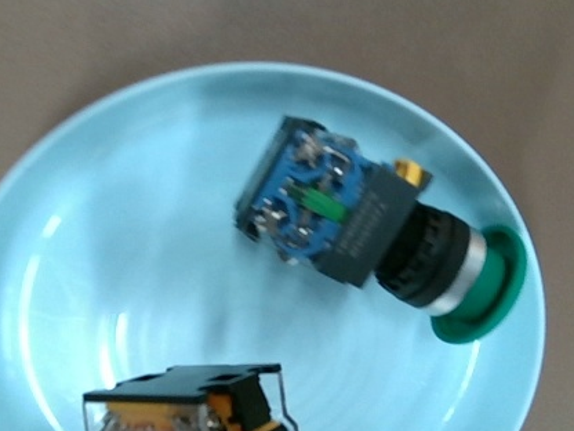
Need the closer of the light blue plate seen at <72, 308> and the blue-and-green switch seen at <375, 227> to the camera.
the blue-and-green switch

Compute the depth of the spot at <75, 242> in camera coordinates.
6in

What depth does the camera see the spot at <180, 36> at?
6in

How far from the camera would you say the spot at <523, 412> is?
7in

